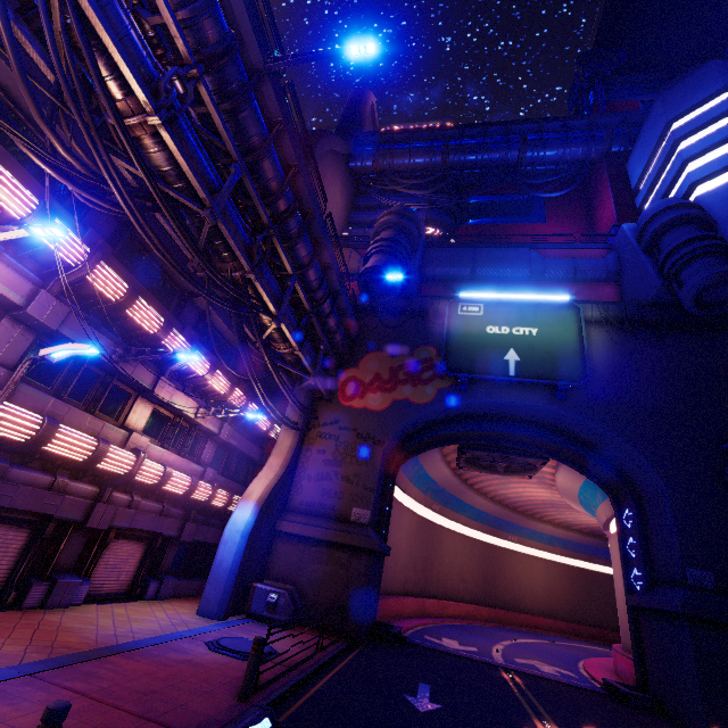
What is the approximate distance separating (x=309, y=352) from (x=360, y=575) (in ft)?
35.2

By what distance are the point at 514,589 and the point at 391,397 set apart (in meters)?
36.0

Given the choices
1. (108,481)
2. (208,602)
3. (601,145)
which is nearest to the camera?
(108,481)

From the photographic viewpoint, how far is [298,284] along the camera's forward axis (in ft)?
52.6

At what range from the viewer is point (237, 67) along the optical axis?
10.1 meters

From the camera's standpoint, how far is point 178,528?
15.9 meters

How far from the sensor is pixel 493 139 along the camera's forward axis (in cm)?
3934

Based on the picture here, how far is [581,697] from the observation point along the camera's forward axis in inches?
579

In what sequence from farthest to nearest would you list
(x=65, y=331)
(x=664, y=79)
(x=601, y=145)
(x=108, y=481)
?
(x=664, y=79) → (x=601, y=145) → (x=108, y=481) → (x=65, y=331)

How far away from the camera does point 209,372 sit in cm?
1614

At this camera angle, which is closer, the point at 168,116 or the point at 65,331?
the point at 168,116

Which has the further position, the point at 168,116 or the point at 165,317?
the point at 165,317

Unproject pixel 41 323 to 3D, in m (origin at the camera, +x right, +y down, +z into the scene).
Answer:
(-8.85, -1.11, 9.99)

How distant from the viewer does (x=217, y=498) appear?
17.6m

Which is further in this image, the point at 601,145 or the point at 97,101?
the point at 601,145

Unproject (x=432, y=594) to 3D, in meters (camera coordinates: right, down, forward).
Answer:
(6.28, 21.02, 33.22)

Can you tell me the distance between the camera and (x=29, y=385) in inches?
399

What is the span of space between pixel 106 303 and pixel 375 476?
552 inches

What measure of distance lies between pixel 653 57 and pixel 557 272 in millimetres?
51609

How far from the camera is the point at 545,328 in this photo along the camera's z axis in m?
21.1

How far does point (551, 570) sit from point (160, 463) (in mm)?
49942

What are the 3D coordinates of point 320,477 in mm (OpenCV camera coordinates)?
(-2361, 6102, 19625)

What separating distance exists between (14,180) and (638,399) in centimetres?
2547
